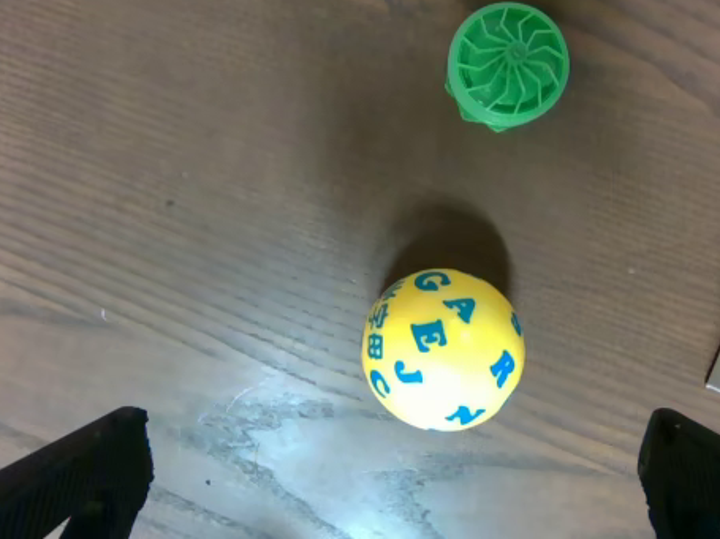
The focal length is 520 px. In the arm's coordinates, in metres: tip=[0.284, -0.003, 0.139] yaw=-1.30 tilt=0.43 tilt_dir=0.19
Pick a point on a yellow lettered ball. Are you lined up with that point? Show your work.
Yellow lettered ball: at (443, 350)
Where the gripper would land: (375, 338)
Gap right in the image ≈ 0.024 m
Gap up in the image ≈ -0.002 m
Image right, in the arm's axes = (cos(yaw), sin(yaw)) = (cos(-1.30), sin(-1.30)) = (0.267, -0.964)
Image up, in the arm's axes = (-sin(yaw), cos(yaw)) = (0.964, 0.267)
Move = gap right × image right + gap up × image up = 0.024 × (0.267, -0.964) + (-0.002) × (0.964, 0.267) = (0.004, -0.024) m
Target = tip + move = (0.284, -0.003) + (0.004, -0.024) = (0.288, -0.027) m
Length of the move = √(0.004² + (-0.024)²) = 0.024 m
Lined up (within 0.02 m)? 0.024 ≥ 0.02, so no
